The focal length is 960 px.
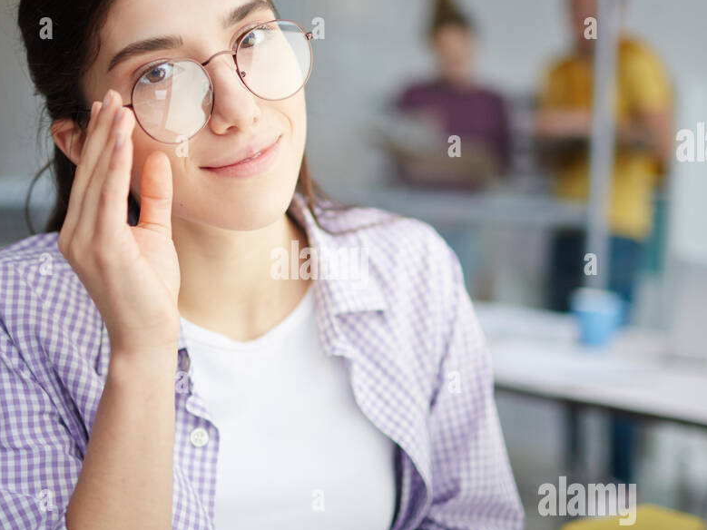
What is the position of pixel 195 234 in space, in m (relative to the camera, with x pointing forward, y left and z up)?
(0.91, 0.15, 0.03)

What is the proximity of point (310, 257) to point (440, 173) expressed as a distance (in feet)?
12.4

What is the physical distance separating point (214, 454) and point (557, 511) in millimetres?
2321

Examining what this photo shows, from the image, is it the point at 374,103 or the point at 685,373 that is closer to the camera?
the point at 685,373

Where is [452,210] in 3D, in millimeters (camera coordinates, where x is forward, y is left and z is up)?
(3986, -404, 224)

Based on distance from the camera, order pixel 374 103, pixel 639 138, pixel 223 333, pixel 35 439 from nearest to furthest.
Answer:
pixel 35 439 → pixel 223 333 → pixel 639 138 → pixel 374 103

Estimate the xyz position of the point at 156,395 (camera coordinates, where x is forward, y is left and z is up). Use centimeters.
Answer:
(70, 15, -10)

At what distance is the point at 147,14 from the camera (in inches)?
31.0

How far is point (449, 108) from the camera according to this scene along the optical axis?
4.56 meters

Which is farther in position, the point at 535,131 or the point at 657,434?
the point at 535,131

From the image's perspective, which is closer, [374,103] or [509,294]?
[509,294]

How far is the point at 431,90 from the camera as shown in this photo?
4564mm

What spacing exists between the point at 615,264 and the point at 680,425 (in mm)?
1821

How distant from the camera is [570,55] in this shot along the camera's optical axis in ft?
13.1

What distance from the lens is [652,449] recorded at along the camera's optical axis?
135 inches

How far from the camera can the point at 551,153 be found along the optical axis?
13.5 ft

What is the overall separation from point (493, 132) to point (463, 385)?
153 inches

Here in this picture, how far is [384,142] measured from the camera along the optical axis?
4.85m

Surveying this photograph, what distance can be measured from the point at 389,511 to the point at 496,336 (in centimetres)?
138

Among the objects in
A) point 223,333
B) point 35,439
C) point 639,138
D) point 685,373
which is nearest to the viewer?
point 35,439

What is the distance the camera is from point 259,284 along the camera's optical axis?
3.17 feet

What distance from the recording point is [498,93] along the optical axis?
16.5 ft

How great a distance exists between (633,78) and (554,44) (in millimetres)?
2261
